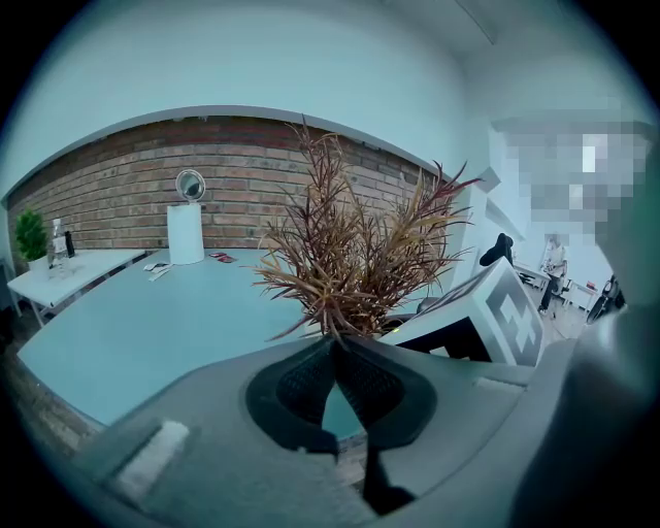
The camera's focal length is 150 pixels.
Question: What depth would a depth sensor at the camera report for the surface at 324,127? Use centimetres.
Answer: 62.3

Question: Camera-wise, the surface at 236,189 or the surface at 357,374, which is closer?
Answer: surface at 357,374

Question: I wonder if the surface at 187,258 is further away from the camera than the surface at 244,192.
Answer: Nope

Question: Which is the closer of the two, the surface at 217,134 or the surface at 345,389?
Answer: surface at 345,389

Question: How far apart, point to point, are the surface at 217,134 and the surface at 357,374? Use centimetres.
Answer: 96.8

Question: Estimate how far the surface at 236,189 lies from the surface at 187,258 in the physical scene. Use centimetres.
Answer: 38.8

